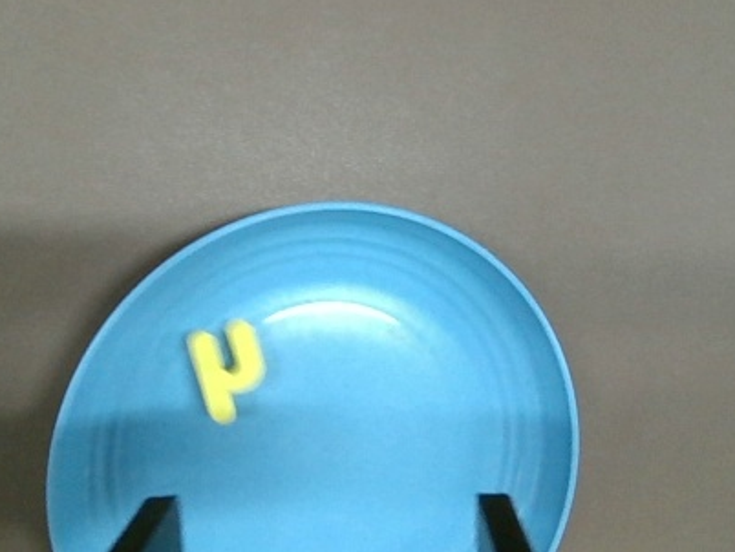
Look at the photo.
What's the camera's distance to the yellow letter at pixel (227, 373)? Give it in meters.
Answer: Somewhere near 0.260 meters.
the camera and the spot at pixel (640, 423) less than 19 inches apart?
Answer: yes
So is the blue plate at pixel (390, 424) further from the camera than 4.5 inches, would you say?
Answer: yes
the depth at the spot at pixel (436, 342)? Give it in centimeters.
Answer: Close to 28.8 centimeters.
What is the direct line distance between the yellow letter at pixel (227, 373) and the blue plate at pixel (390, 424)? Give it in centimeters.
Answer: Estimated: 7.0 centimeters.
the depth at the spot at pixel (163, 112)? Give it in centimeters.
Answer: Roughly 25.7 centimeters.
